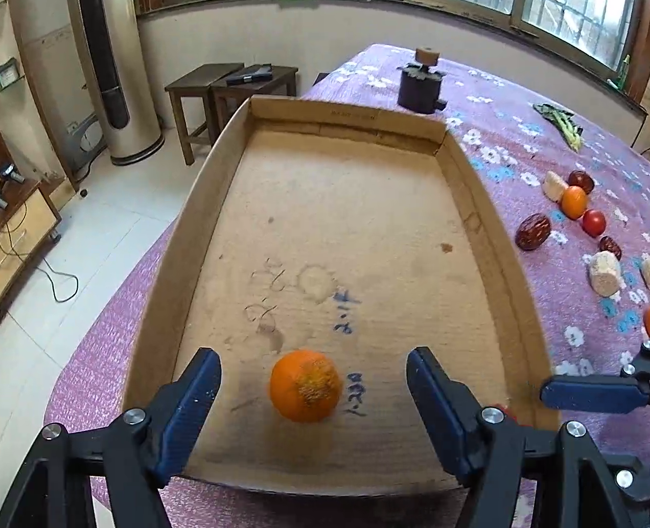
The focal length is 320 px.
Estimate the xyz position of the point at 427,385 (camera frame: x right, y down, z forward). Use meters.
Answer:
(0.034, 0.039, 0.094)

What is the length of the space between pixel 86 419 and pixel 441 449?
18.1 centimetres

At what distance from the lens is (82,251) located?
1.160 metres

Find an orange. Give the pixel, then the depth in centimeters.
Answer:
(306, 384), 12.4 centimeters

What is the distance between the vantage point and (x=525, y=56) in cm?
92.0

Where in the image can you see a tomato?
(594, 222)

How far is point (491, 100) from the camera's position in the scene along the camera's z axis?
47.0 cm

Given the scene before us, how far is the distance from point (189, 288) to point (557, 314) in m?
0.263

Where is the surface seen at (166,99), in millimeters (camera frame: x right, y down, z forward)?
(-1001, -1056, 1630)

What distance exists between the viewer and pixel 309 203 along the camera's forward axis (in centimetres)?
23.2

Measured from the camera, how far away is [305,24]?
1140 mm

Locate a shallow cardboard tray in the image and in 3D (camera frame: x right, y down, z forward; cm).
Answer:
(491, 210), at (12.7, -4.1, 21.3)

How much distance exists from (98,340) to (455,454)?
0.201 meters

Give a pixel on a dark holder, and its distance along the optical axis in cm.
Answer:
[419,87], 36.0 cm

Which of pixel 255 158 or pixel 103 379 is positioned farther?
pixel 255 158

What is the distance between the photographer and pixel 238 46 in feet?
4.252

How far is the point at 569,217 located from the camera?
0.894 ft

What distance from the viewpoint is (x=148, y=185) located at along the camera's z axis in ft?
4.761

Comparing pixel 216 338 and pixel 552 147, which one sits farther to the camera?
pixel 552 147

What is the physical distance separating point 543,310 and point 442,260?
3.67 inches

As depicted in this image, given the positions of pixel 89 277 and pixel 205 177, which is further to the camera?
pixel 89 277

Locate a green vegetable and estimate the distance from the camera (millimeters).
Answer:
[564,125], 418 millimeters
